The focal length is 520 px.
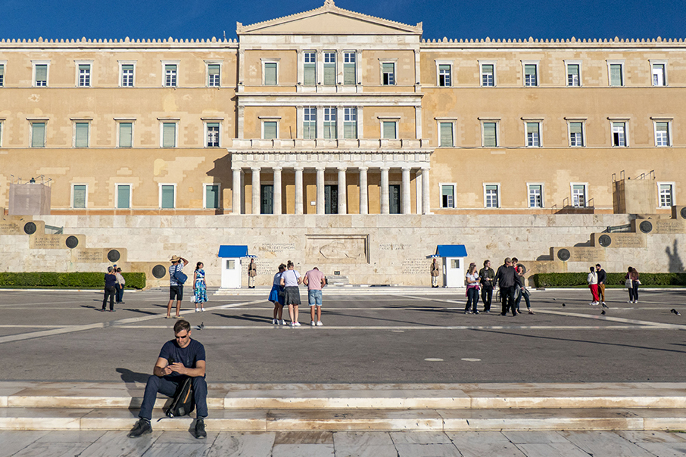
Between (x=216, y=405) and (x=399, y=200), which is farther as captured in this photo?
(x=399, y=200)

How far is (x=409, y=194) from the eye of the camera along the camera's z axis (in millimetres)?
41878

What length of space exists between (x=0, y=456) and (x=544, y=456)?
504cm

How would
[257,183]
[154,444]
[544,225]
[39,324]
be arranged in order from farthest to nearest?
[257,183] → [544,225] → [39,324] → [154,444]

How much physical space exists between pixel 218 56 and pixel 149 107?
756 centimetres

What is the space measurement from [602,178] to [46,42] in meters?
50.0

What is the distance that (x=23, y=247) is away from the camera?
3126 cm

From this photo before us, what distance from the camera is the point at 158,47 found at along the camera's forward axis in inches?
1779

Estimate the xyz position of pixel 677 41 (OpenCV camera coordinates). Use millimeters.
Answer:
(29400, -16467, 46990)

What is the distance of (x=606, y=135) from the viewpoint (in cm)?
4624

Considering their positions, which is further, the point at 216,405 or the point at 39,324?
the point at 39,324

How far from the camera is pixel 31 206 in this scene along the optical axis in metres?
37.9

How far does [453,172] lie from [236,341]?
3762 centimetres

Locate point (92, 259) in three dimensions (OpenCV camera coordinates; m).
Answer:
(-15.39, 1.88, 31.29)

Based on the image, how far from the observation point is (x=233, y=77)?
45.6 meters

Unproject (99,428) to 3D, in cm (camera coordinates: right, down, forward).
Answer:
(-261, 214, 546)

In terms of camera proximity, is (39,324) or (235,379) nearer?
(235,379)

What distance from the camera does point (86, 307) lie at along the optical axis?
18.2m

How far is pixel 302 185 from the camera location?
139ft

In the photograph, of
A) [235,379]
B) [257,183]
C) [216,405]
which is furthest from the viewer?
[257,183]

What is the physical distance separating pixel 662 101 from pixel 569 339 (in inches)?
1742

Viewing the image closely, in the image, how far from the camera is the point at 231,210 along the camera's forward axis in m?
43.9

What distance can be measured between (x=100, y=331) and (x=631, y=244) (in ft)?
106
